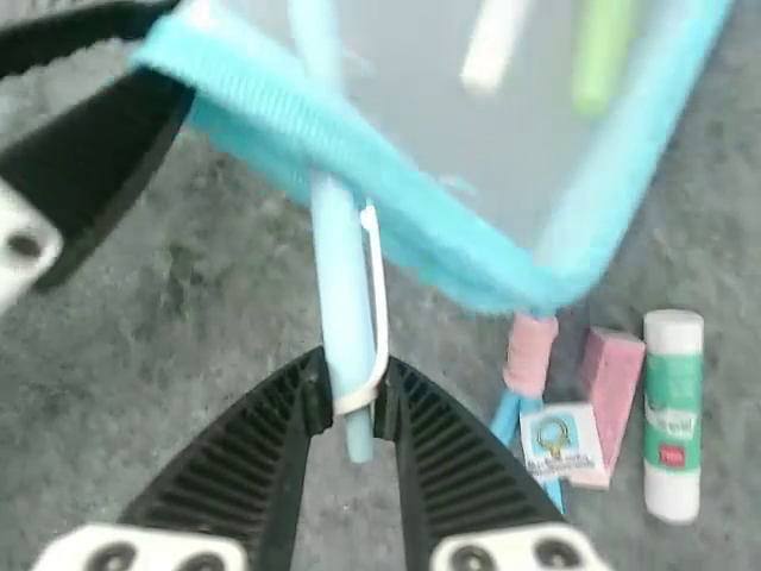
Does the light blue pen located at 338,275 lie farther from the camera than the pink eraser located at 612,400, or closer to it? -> Closer.
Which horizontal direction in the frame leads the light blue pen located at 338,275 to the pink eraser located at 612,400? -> Right.
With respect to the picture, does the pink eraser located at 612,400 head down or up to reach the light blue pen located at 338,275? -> Up.
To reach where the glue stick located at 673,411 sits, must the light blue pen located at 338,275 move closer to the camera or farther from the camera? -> Farther.
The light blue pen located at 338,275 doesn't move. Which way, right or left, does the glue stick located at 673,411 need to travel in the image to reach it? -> Left.
